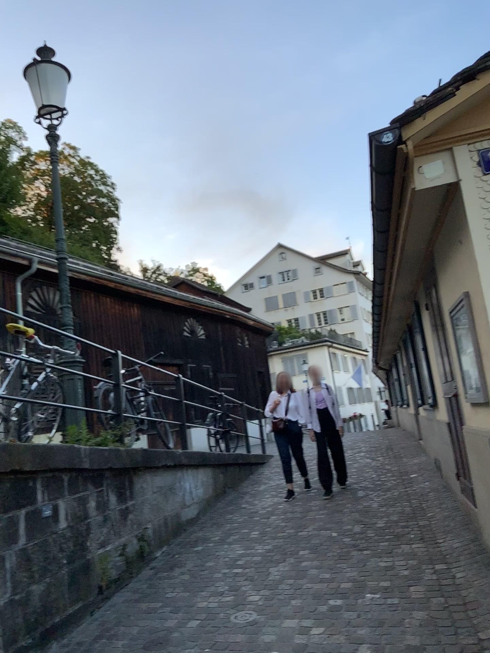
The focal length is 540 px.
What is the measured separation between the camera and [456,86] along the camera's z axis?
308cm

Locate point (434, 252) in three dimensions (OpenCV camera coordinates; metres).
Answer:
(1.50, -0.53, 4.29)

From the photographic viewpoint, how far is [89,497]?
4.35 m

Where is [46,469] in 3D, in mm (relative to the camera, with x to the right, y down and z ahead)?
(-1375, 1042, 3783)

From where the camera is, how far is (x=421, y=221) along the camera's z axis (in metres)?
3.89

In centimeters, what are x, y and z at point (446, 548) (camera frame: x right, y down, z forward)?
(166, 188, 446)

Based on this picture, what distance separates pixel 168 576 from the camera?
4645 millimetres

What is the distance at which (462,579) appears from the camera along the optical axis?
384 cm

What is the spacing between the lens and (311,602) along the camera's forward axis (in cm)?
378

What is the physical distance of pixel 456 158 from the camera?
331 centimetres

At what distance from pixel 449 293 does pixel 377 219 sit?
0.80m

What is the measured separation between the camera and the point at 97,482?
449 cm

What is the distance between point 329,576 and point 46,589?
2.06 meters

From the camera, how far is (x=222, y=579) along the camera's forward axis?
443 centimetres
